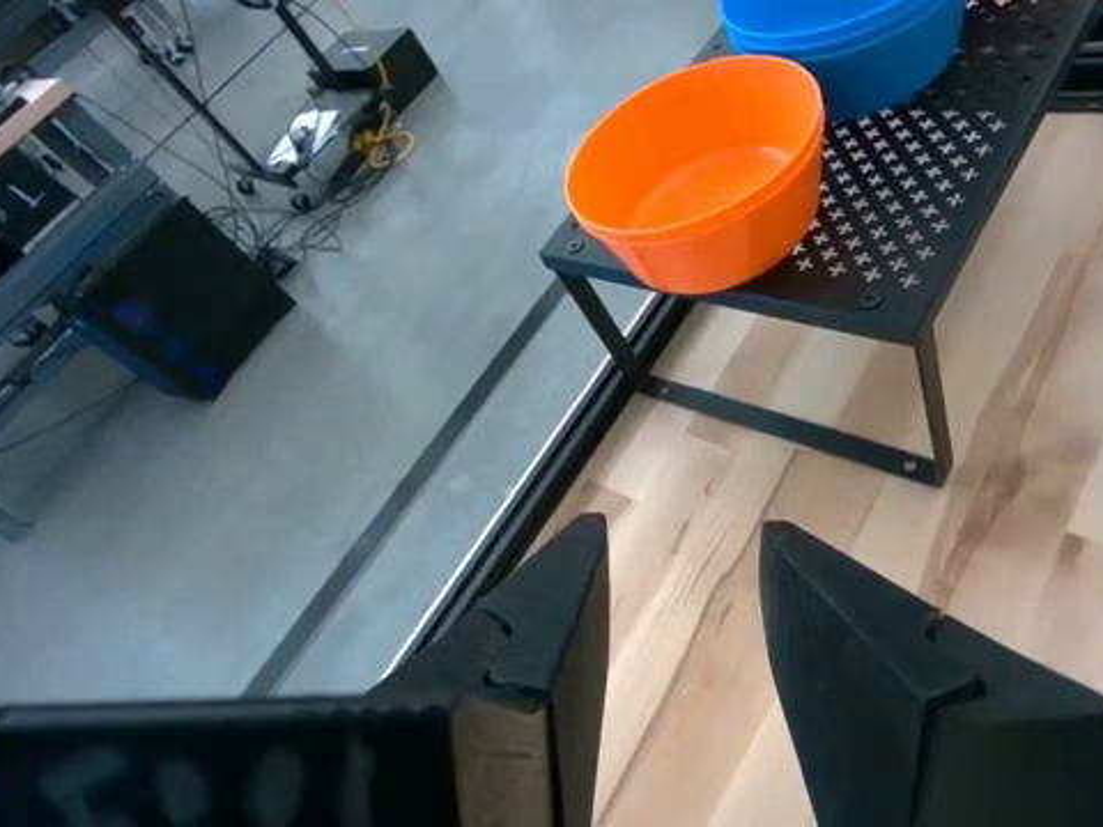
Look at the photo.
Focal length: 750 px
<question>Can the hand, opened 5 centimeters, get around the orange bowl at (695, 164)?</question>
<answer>No.</answer>
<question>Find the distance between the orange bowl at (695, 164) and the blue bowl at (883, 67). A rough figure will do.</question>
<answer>Best guess: 10 centimeters.</answer>
